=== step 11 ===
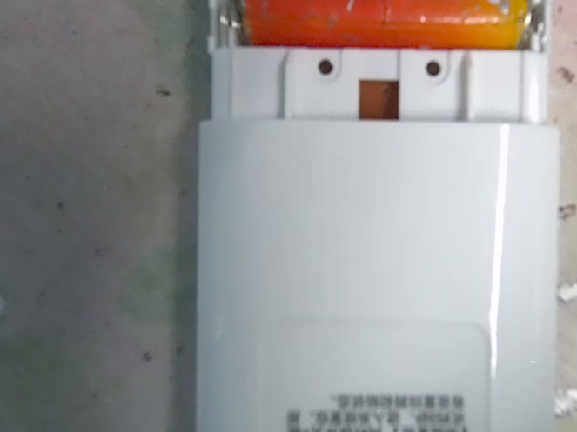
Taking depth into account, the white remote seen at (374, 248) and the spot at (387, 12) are 1.3 inches apart.
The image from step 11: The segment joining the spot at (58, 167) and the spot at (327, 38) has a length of 2.2 inches.
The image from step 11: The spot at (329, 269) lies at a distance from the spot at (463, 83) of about 1.2 inches.
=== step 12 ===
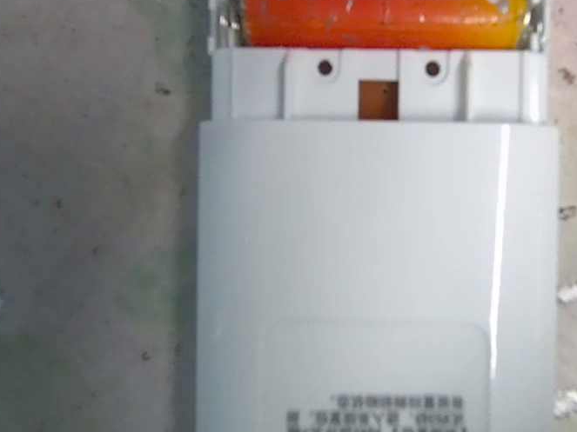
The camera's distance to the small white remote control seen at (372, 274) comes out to 3.2 inches.
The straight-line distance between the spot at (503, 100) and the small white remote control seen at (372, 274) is 1.2 inches.
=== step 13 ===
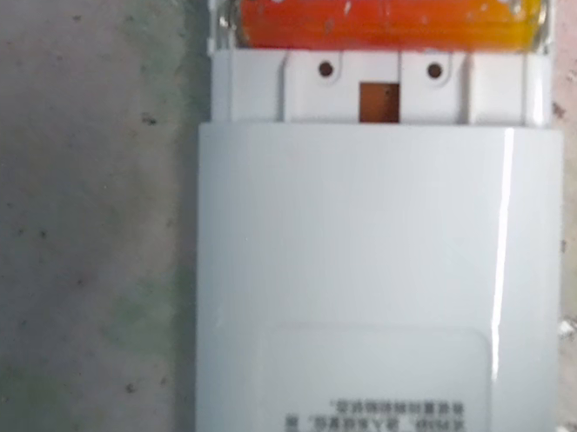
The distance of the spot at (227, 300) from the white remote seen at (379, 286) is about 0.8 inches.
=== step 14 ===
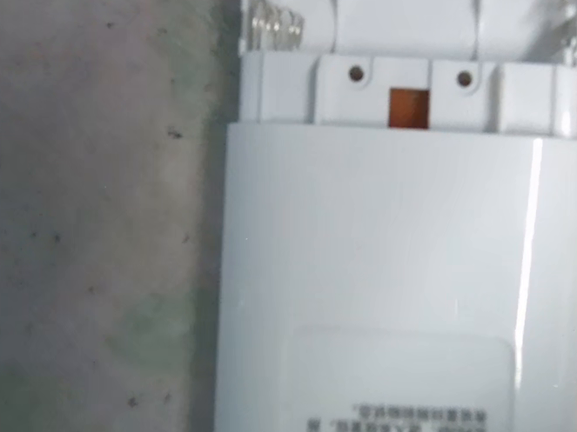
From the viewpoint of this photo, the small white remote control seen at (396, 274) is 3.4 inches away.
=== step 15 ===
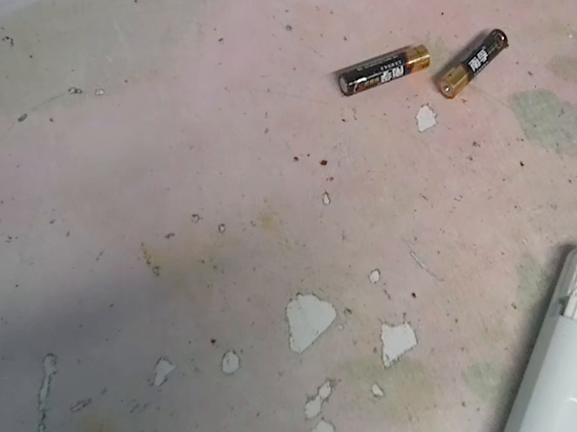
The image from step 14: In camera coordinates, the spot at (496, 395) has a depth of 3.3 inches.
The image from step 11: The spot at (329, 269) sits 3.3 inches from the camera.
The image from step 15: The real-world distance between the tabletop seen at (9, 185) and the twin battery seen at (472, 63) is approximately 7.8 inches.
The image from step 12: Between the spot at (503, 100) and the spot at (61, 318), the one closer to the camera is the spot at (503, 100).
